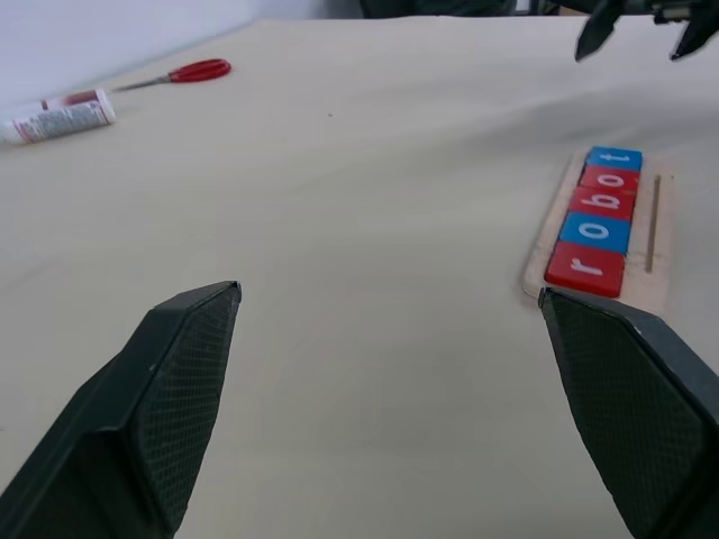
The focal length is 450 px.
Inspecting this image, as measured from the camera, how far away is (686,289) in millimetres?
208

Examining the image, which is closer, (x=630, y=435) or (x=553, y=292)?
(x=630, y=435)

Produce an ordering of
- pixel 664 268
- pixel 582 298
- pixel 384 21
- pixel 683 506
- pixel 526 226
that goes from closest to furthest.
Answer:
pixel 683 506 → pixel 582 298 → pixel 664 268 → pixel 526 226 → pixel 384 21

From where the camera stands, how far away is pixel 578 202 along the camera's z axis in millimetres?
255

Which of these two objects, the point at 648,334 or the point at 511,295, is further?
the point at 511,295

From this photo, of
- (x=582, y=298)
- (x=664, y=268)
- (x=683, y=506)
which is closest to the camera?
(x=683, y=506)

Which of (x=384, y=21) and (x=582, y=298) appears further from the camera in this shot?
(x=384, y=21)

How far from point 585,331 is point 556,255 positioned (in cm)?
14.9

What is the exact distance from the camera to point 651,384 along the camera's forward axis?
0.210ft

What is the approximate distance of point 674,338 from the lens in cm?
6.8

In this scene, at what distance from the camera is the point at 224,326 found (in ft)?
0.301

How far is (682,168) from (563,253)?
149mm

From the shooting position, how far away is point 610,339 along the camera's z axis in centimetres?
7.4

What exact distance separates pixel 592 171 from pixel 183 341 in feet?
0.949

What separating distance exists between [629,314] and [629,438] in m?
0.020

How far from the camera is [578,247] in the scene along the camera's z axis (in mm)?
223

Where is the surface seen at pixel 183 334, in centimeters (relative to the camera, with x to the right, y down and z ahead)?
(-2.8, 1.0, 6.9)

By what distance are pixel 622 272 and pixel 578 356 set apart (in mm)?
151

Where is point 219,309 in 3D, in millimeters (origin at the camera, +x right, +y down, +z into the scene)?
(-28, 7, 88)

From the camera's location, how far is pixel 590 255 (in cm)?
21.7

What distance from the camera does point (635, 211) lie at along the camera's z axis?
0.250 meters

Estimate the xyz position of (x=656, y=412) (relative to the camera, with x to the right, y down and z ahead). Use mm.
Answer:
(43, 20, 63)

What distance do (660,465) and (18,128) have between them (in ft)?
2.016
